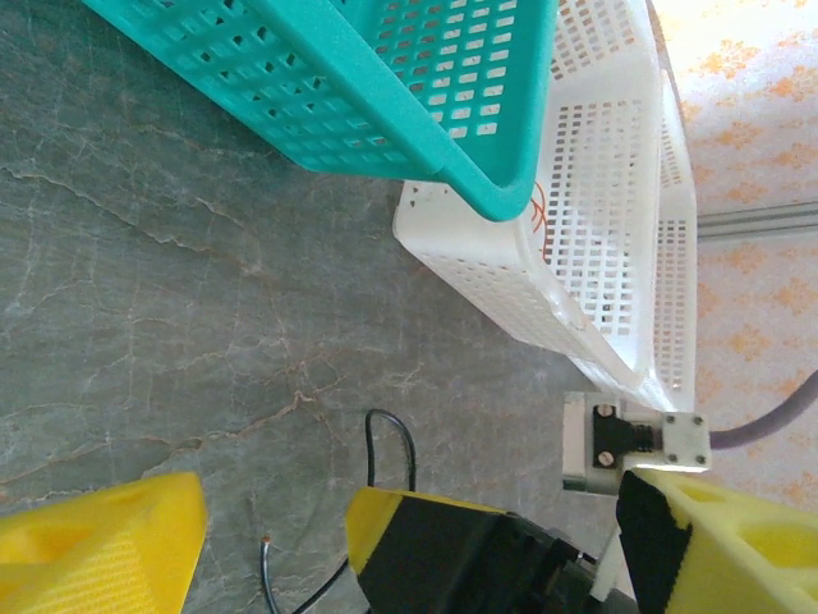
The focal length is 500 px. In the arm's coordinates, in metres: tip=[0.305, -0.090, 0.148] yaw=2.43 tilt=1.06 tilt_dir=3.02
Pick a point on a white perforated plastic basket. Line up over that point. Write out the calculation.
White perforated plastic basket: at (609, 252)
Going straight down, the gripper lands at: (83, 427)
Gap right in the picture ~ 0.390 m
Gap up in the picture ~ 0.102 m
Picture right, in the arm's axes = (cos(yaw), sin(yaw)) = (cos(2.43), sin(2.43)) = (-0.757, 0.653)
Picture up, in the arm's axes = (-sin(yaw), cos(yaw)) = (-0.653, -0.757)
Move = gap right * picture right + gap up * picture up = 0.390 * (-0.757, 0.653) + 0.102 * (-0.653, -0.757) = (-0.362, 0.177) m
New position = tip + move = (0.305, -0.090) + (-0.362, 0.177) = (-0.057, 0.087) m
Distance to move = sqrt((-0.362)**2 + 0.177**2) = 0.403 m
Already lined up (within 0.02 m)? 0.403 >= 0.02, so no
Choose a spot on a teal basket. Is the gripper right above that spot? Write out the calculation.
Teal basket: at (453, 83)
Going straight down, the gripper lands at: (83, 427)
Gap right in the picture ~ 0.124 m
Gap up in the picture ~ 0.148 m
Picture right, in the arm's axes = (cos(yaw), sin(yaw)) = (cos(2.43), sin(2.43)) = (-0.757, 0.653)
Picture up, in the arm's axes = (-sin(yaw), cos(yaw)) = (-0.653, -0.757)
Move = gap right * picture right + gap up * picture up = 0.124 * (-0.757, 0.653) + 0.148 * (-0.653, -0.757) = (-0.191, -0.031) m
New position = tip + move = (0.305, -0.090) + (-0.191, -0.031) = (0.114, -0.121) m
Distance to move = sqrt((-0.191)**2 + (-0.031)**2) = 0.193 m
Lined up (within 0.02 m)? 0.193 >= 0.02, so no
